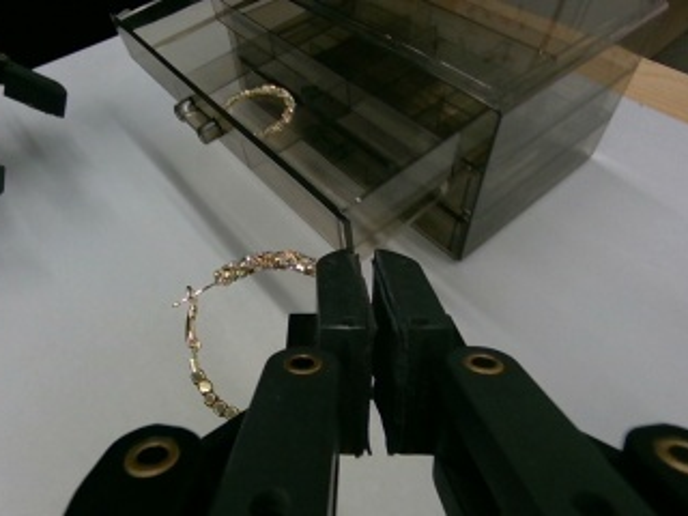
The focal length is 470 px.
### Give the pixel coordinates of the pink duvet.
not in this picture

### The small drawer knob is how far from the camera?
23.3 cm

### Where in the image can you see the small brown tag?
can't see any small brown tag

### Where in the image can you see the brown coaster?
brown coaster not found

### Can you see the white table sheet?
yes

